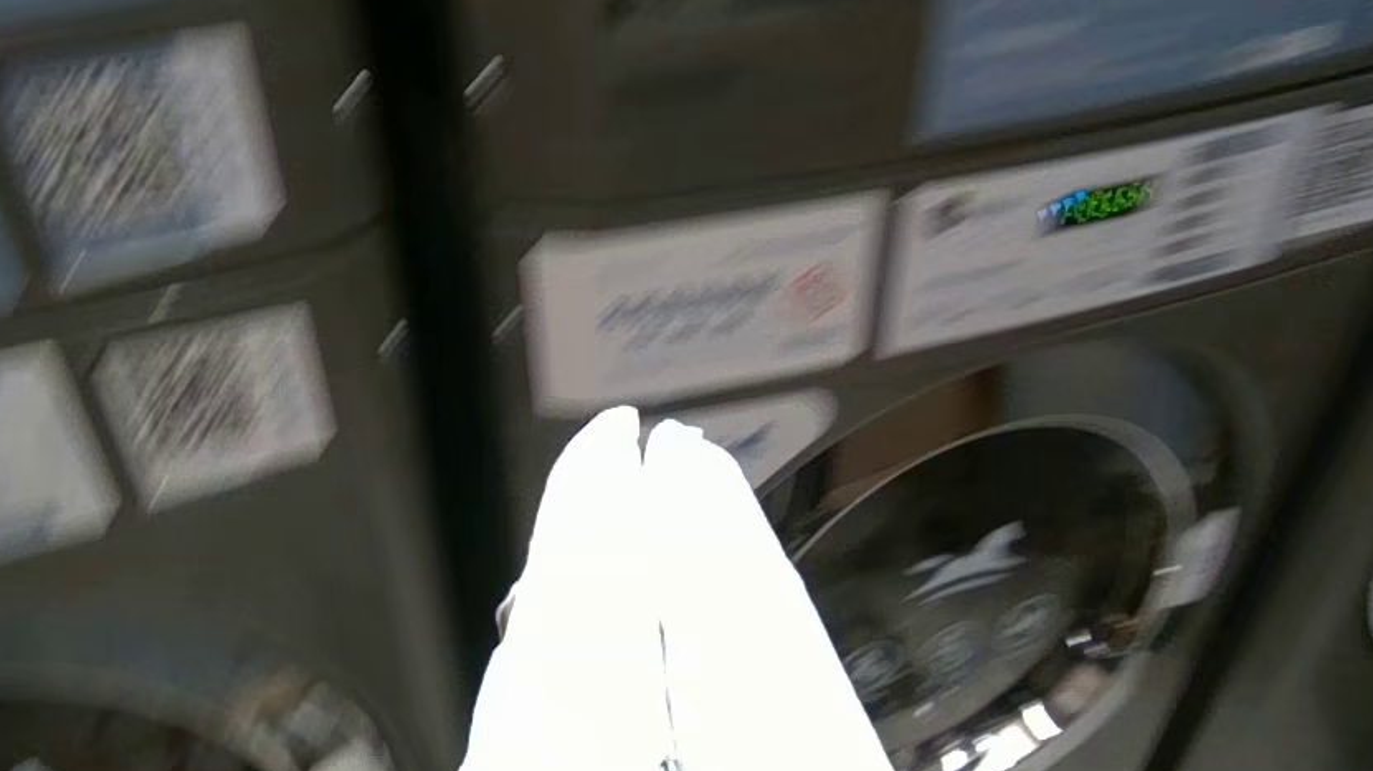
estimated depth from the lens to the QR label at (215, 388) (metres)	0.567
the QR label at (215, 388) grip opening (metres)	0.113
